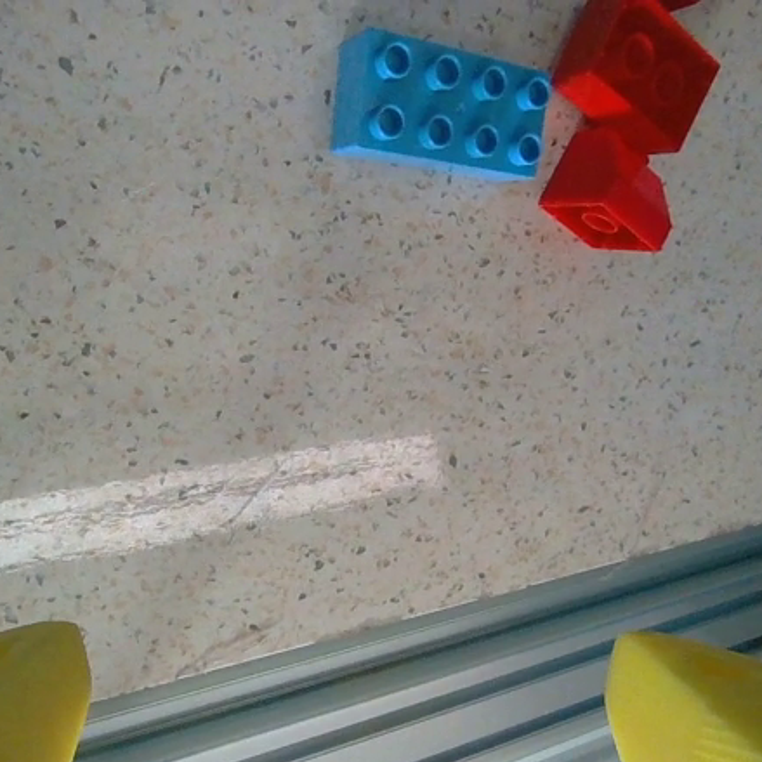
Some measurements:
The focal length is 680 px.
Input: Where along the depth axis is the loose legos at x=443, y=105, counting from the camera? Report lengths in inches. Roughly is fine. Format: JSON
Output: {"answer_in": 8}
